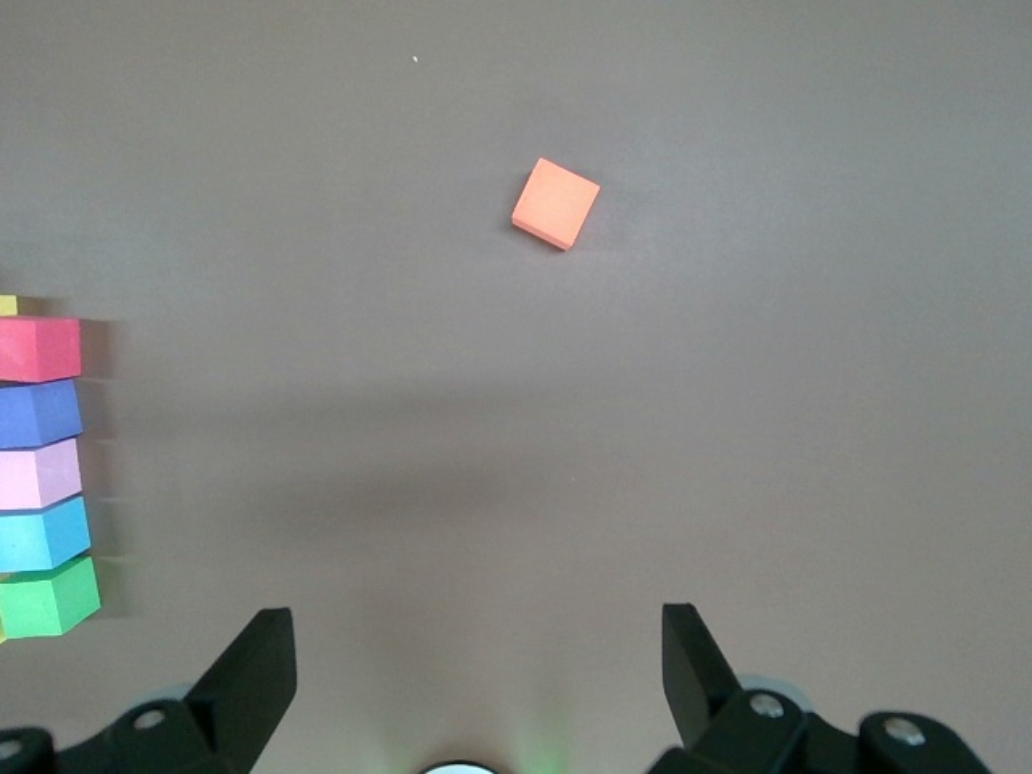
1. In the photo, is the purple block seen at (x=37, y=476) further right or further left than the orange cube seen at (x=553, y=205)?
left
2. Is the orange cube seen at (x=553, y=205) more than 0.041 meters wide from edge to edge?
yes
3. Does the orange cube seen at (x=553, y=205) need to move down or up in the image so that it reaches the purple block seen at (x=37, y=476)?
down
